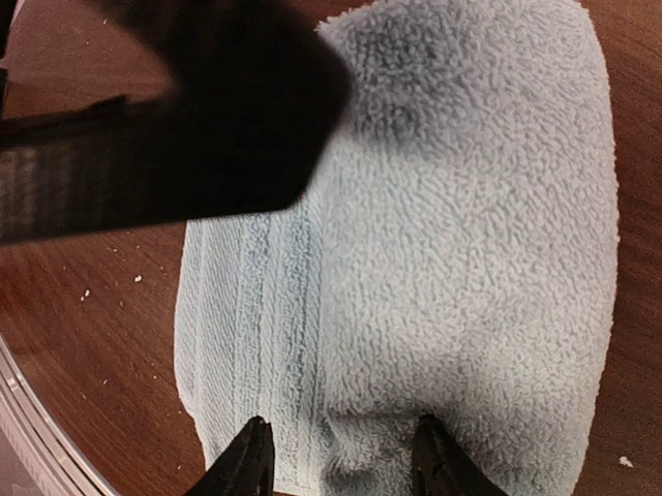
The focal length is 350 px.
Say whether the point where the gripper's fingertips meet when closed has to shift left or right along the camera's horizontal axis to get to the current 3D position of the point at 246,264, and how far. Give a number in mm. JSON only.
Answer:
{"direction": "left", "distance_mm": 33}

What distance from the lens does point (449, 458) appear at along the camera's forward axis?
6.6 centimetres

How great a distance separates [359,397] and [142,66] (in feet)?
0.66

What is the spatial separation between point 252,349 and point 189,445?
77 millimetres

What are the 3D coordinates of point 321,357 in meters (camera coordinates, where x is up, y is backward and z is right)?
(-0.035, -0.108, -0.005)

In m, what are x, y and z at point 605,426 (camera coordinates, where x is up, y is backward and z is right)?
(-0.064, -0.088, 0.096)

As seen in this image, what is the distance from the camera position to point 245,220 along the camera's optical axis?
0.400 feet

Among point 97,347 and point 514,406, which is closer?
point 514,406

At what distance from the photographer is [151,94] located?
158 mm

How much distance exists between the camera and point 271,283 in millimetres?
117

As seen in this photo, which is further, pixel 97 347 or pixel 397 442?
pixel 97 347

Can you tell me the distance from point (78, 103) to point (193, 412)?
0.21 meters

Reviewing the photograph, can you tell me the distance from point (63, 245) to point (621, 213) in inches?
11.15

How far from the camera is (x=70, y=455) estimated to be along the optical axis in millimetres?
179

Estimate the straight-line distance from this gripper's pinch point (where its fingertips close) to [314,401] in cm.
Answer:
1.8

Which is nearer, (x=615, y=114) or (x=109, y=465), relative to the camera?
(x=615, y=114)

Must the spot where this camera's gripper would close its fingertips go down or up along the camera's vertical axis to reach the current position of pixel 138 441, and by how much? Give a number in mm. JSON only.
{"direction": "down", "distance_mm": 54}

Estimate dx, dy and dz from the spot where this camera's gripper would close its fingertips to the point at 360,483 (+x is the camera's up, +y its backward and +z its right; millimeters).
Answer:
(-24, -6, 6)

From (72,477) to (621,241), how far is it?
1.206ft

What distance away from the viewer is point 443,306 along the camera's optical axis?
90mm

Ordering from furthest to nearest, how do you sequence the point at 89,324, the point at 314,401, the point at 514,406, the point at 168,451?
1. the point at 89,324
2. the point at 168,451
3. the point at 314,401
4. the point at 514,406

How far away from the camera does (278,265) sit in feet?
0.38

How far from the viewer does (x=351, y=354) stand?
100 millimetres

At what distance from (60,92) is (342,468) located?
305mm

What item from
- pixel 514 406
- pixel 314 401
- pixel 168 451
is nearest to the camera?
pixel 514 406

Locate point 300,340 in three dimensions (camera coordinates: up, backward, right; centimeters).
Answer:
(-3.1, -11.1, -1.2)

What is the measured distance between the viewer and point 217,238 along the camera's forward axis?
12.6cm
